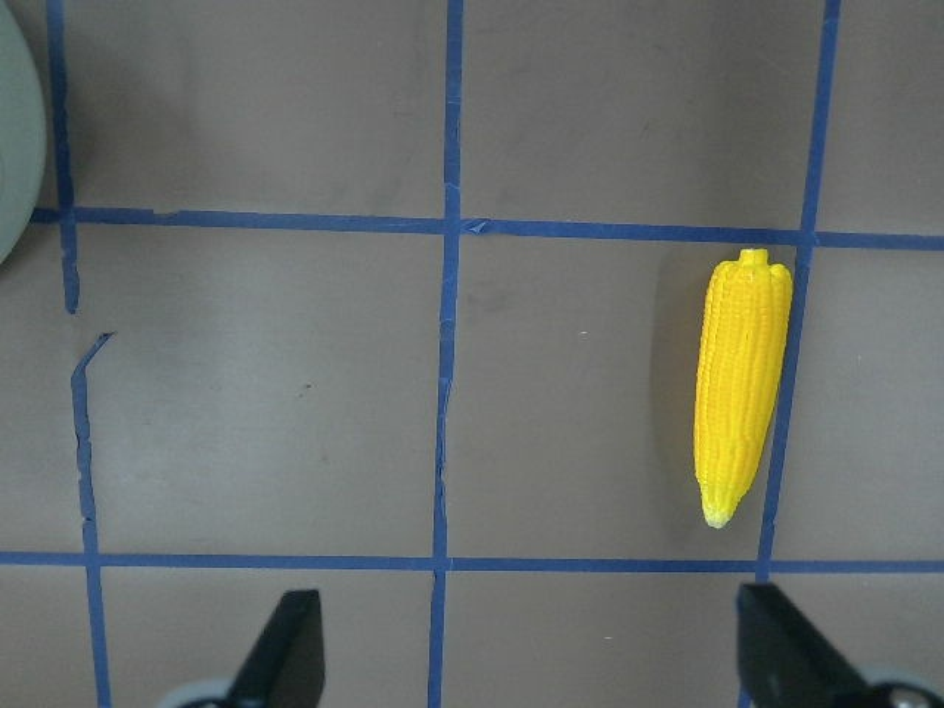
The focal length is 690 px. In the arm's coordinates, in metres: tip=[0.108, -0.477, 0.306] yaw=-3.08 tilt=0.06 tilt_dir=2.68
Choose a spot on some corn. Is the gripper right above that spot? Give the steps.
Corn: pixel (748, 291)
Going straight down, the gripper lands at: (474, 381)
Offset right in the picture ≈ 0.166 m
Offset up in the picture ≈ 0.059 m
Picture right, in the arm's axes = (cos(yaw), sin(yaw)) = (cos(-3.08), sin(-3.08)) = (-0.998, -0.062)
Picture up, in the arm's axes = (-sin(yaw), cos(yaw)) = (0.062, -0.998)
Move = offset right * picture right + offset up * picture up = 0.166 * (-0.998, -0.062) + 0.059 * (0.062, -0.998) = (-0.162, -0.069) m
Target = tip + move = (0.108, -0.477) + (-0.162, -0.069) = (-0.054, -0.546) m
Length of the move = sqrt((-0.162)^2 + (-0.069)^2) = 0.176 m
Lined up (within 0.02 m)? 0.176 >= 0.02, so no
